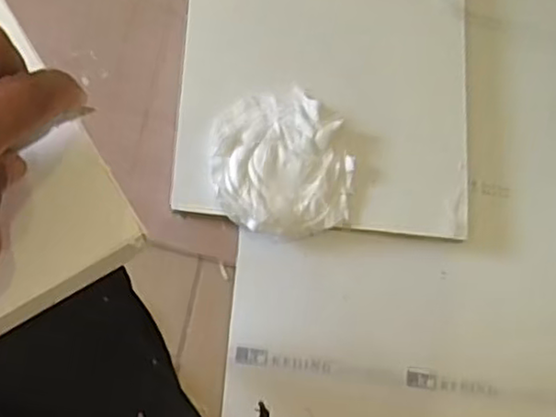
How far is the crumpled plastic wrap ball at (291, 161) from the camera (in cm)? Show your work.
Edges: (290, 87), (290, 237)
Actual size ≈ 18.5 cm
Size in the image = 237 − 87 = 150 px
Focal length ≈ 680 px
Distance = focal length × actual size / size in the image = 680 × 18.5 / 150 = 83.9 cm
